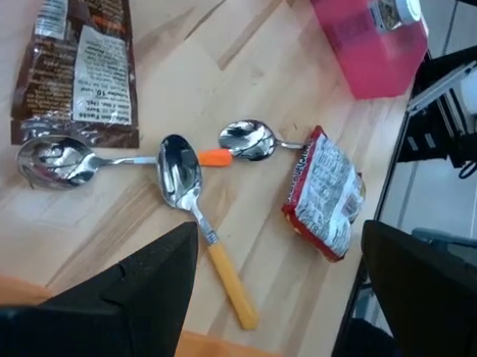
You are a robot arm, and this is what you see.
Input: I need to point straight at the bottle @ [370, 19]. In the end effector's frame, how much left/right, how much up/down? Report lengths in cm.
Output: 13.5 cm right; 9.9 cm up.
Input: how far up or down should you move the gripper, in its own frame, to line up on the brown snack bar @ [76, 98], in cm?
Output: 3.0 cm up.
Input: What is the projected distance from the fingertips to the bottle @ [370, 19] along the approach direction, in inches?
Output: 14.0 in.
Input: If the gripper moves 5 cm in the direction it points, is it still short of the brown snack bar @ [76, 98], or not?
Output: Yes.
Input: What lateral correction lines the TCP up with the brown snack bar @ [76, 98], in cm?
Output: 12.7 cm left.
